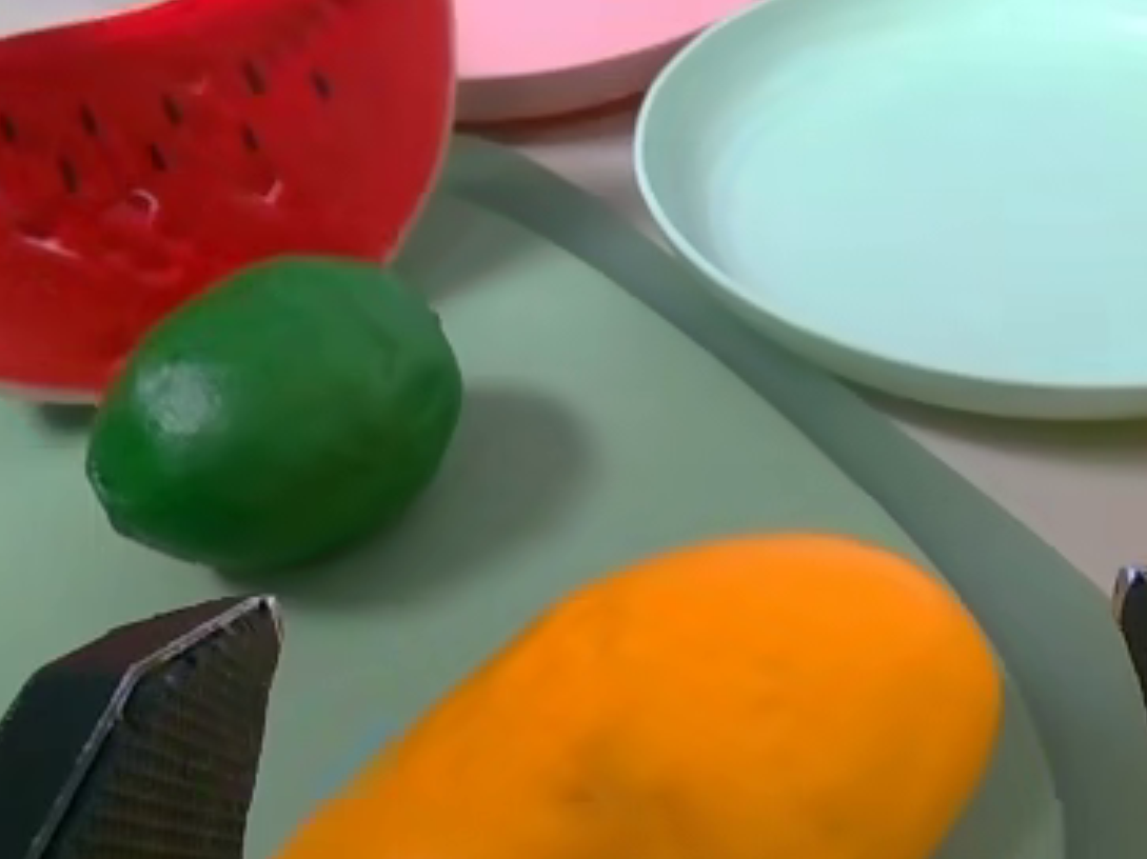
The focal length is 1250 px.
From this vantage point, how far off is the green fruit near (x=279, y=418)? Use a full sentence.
From where the picture was taken, the green fruit near (x=279, y=418) is about 21.5 cm away.
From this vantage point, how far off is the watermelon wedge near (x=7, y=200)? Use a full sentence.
From where the picture was taken, the watermelon wedge near (x=7, y=200) is about 24.9 cm away.
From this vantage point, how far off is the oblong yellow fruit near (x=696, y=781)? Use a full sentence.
From where the picture was taken, the oblong yellow fruit near (x=696, y=781) is about 15.0 cm away.
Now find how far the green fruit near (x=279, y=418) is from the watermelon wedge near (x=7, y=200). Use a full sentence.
In the real scene, the watermelon wedge near (x=7, y=200) and the green fruit near (x=279, y=418) are separated by 8.6 cm, point to point.
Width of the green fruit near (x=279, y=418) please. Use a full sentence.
The breadth of the green fruit near (x=279, y=418) is about 6.7 cm.
